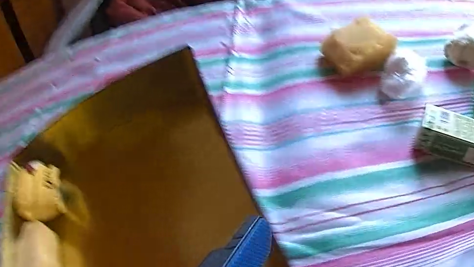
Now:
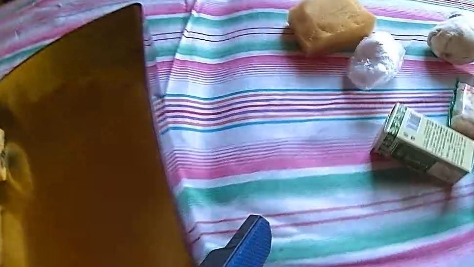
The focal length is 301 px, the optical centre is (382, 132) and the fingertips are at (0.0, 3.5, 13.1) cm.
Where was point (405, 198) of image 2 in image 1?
[447, 183]
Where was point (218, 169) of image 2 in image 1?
[281, 178]
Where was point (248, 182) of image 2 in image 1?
[310, 185]
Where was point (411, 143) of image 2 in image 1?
[445, 134]
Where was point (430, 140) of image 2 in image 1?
[461, 130]
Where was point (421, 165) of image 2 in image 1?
[456, 153]
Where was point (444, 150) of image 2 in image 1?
out of view
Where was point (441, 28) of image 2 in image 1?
[454, 39]
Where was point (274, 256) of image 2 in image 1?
[341, 244]
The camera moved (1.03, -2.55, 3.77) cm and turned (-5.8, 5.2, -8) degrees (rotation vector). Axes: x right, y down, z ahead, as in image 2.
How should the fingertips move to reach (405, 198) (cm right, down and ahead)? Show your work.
Same point in image 1: (447, 183)
Lens distortion: small
Corrected for the turn = (447, 183) rotated by (5.8, -5.2, 8) degrees = (413, 158)
Shift in y = 158 - 198 = -40 px
Pixels from centre = 158 - 132 = 26 px
Depth = (focal length * move down - pixels from centre * move ahead) / shift = (301 * (-2.55) - 26 * 3.77) / (-40) = (-767.55 - 98.02) / (-40) = -865.57 / (-40) = 21.6 cm
Right of the camera = (x - centre x) * depth / focal length = (405 - 382) * 21.6 / 301 = 1.7 cm
Down from the camera = (y - centre y) * depth / focal length = (198 - 132) * 21.6 / 301 = 4.7 cm
Offset = (right, down, depth) - fingertips = (1.7, 4.7, 21.6) - (0.0, 3.5, 13.1) = (1.7, 1.2, 8.5) cm
Between the fingers? no
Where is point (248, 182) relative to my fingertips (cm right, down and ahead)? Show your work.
Same point in image 1: (310, 185)
Lens distortion: too large to triangulate
Depth by eye: about 18.9 cm
Right of the camera: about -9.1 cm
Down from the camera: about 3.4 cm
Offset = (right, down, depth) - fingertips = (-9.1, 3.4, 18.9) - (0.0, 3.5, 13.1) = (-9.1, -0.1, 5.8) cm
Between the fingers? no
